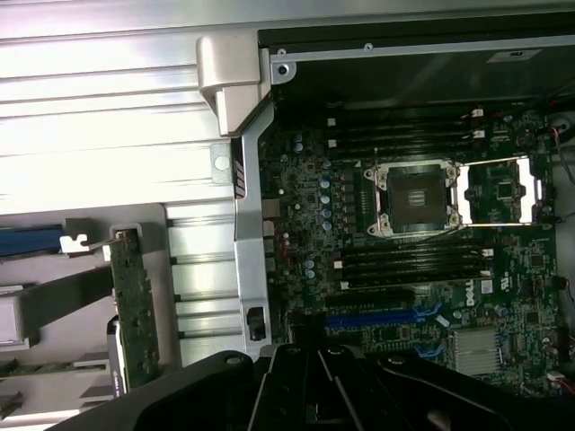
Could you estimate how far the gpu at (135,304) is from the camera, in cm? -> 31.4 centimeters.
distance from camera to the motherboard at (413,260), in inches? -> 13.9 inches.
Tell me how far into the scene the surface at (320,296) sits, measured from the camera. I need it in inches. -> 13.9 inches.
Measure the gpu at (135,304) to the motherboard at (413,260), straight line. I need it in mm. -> 267 millimeters.
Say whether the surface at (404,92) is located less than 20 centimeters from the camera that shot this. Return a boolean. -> False
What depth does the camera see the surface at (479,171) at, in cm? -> 35.3 centimeters.
